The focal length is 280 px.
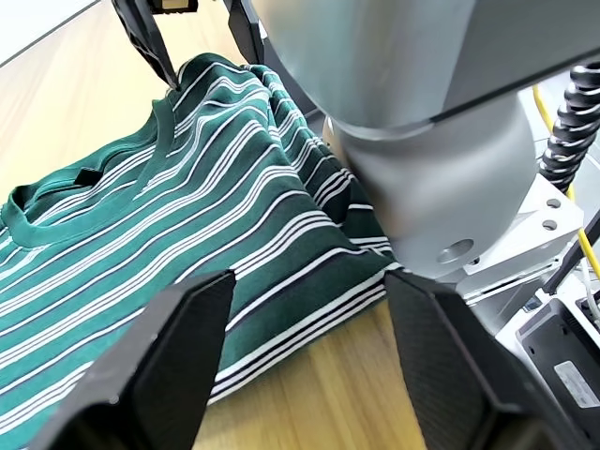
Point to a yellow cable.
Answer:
[537,97]

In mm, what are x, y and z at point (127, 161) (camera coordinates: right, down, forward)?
(-137, -63, 220)

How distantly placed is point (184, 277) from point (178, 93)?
0.154m

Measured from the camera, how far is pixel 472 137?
0.396 ft

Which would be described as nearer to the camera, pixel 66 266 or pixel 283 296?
pixel 283 296

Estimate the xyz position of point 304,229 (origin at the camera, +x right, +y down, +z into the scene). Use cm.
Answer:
(0.0, -0.6, 12.0)

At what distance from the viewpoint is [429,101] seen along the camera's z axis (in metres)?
0.070

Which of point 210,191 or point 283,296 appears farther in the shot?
point 210,191

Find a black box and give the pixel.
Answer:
(567,370)

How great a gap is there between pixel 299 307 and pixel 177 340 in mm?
56

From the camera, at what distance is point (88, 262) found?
17.8cm

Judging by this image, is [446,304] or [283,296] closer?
[446,304]

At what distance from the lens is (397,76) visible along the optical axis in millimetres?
64

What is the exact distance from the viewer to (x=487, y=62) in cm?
6.3

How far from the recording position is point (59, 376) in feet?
0.456

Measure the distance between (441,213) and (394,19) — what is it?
3.97 inches

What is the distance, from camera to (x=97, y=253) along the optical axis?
7.08 inches

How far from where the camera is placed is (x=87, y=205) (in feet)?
0.701

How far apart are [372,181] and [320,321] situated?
2.87 inches
